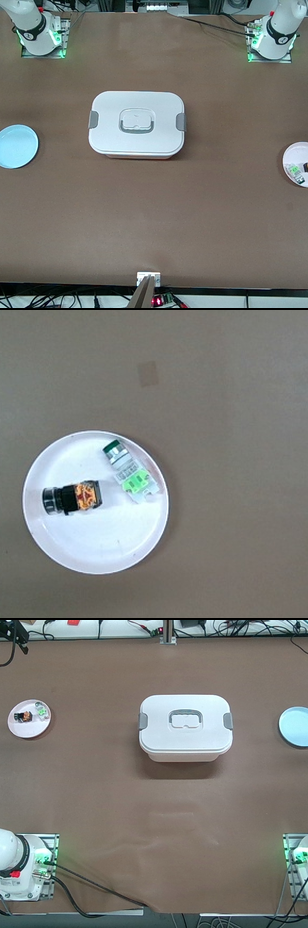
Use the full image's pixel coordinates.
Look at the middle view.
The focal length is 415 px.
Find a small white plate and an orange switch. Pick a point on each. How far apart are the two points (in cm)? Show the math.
Small white plate: at (100, 549), depth: about 54.9 cm
Orange switch: at (74, 498), depth: about 51.1 cm
Offset in the image plane: about 7.2 cm
Depth offset = 54.9 - 51.1 = 3.8 cm
Straight-line distance = sqrt(offset in the image plane^2 + depth offset^2) = sqrt(7.2^2 + 3.8^2) = 8.1 cm
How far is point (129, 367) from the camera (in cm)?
52.4
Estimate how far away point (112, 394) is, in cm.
52.7
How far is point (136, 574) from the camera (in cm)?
55.6
